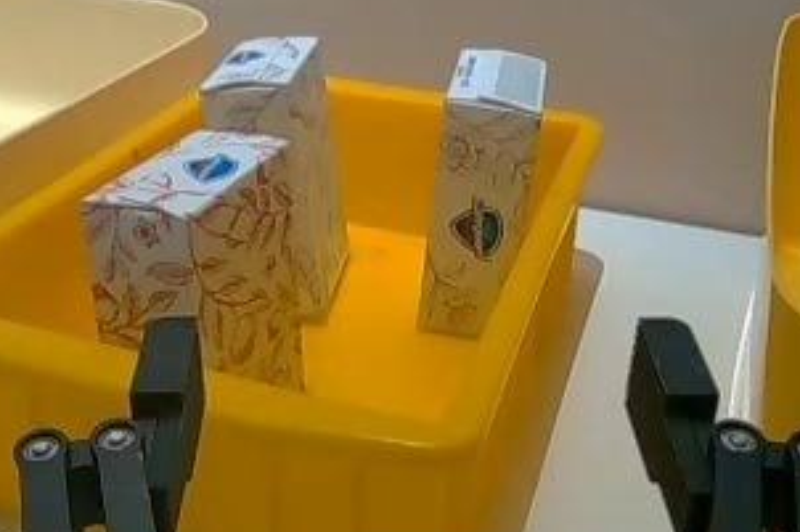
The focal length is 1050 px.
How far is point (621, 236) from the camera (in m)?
0.505
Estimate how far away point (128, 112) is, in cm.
47.1
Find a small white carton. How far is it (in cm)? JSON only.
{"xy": [494, 101], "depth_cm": 37.1}
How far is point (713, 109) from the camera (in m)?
0.497
